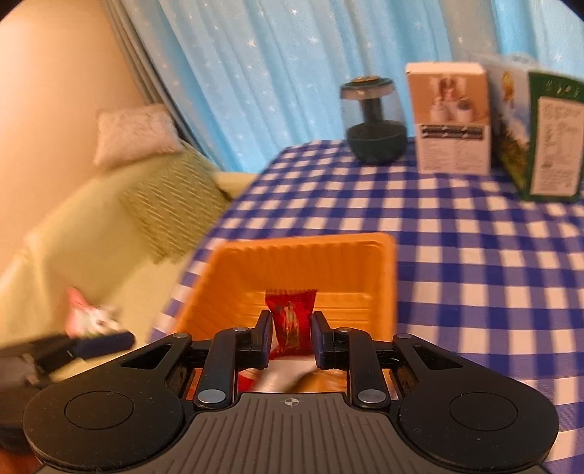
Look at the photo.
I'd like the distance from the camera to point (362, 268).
I'd say 283 mm.

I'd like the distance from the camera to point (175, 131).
I'd say 1150 mm.

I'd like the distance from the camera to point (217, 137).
I'd say 1241 mm.

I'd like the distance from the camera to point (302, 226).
I'd say 420 mm.

